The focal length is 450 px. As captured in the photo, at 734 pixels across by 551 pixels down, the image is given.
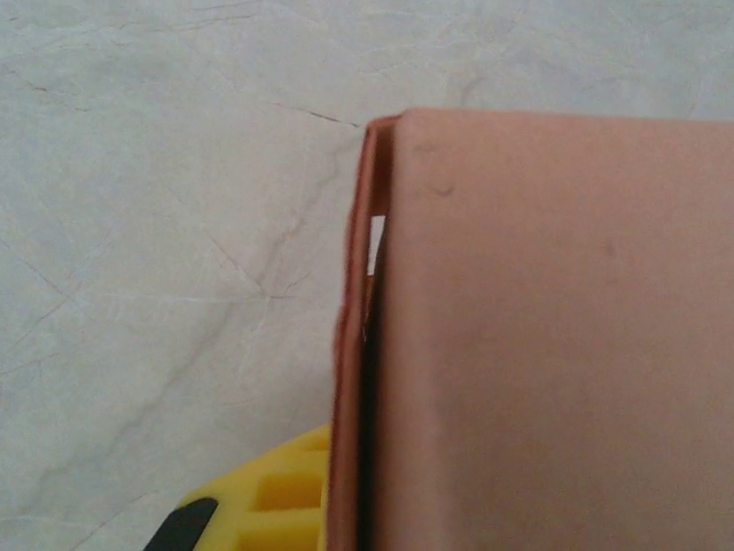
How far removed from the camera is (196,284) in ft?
0.43

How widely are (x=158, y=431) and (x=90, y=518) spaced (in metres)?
0.02

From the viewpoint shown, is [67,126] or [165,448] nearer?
[165,448]

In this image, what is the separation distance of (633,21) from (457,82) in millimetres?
107

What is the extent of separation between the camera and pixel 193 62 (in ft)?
0.52

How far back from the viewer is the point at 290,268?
0.14m

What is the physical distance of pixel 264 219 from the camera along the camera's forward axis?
5.62 inches

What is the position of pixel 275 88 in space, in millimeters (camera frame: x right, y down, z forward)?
(-30, -67, 160)

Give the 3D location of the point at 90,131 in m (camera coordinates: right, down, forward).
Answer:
(-0.086, -0.046, 0.142)

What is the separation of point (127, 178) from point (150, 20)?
0.214 ft

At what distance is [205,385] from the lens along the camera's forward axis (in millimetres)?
123

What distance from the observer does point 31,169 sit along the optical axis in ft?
0.44

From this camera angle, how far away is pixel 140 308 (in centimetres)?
12.7

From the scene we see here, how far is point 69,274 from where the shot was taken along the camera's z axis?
0.13 meters

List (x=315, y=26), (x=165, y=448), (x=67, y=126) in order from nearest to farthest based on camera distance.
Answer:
1. (x=165, y=448)
2. (x=67, y=126)
3. (x=315, y=26)

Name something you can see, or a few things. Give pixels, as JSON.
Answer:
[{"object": "paper box", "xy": [539, 344]}]

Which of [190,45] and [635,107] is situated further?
[635,107]

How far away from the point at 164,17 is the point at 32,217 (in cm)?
8.7
